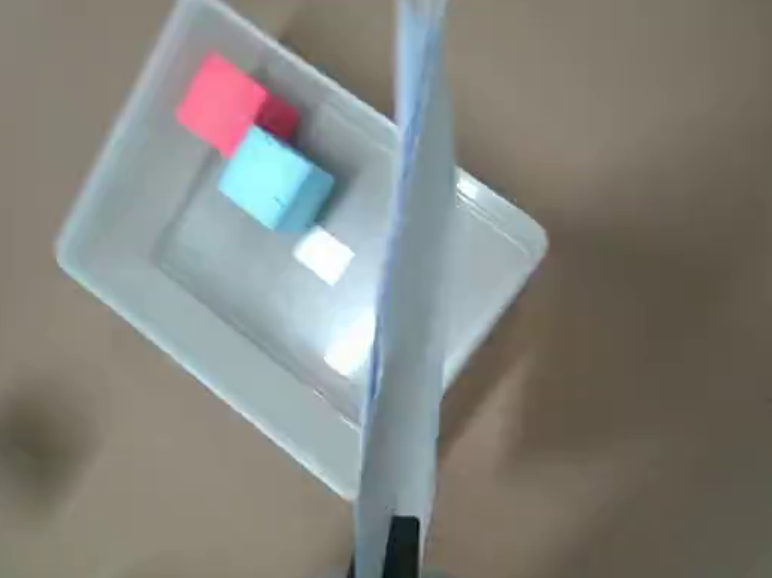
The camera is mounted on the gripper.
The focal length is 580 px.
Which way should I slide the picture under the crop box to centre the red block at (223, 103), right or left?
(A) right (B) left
(A)
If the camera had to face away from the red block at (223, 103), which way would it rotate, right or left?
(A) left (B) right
(B)
